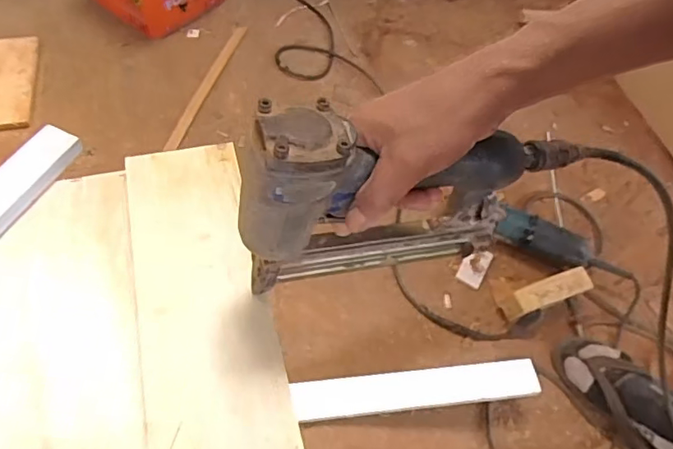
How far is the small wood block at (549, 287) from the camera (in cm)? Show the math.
Edge pixels: (517, 304), (589, 275)
True size ≈ 12.4 cm
Apparent size = √((589 - 517)² + (304 - 275)²) = 78 px
Focal length ≈ 550 px
Distance = focal length × true size / apparent size = 550 × 12.4 / 78 = 87.4 cm
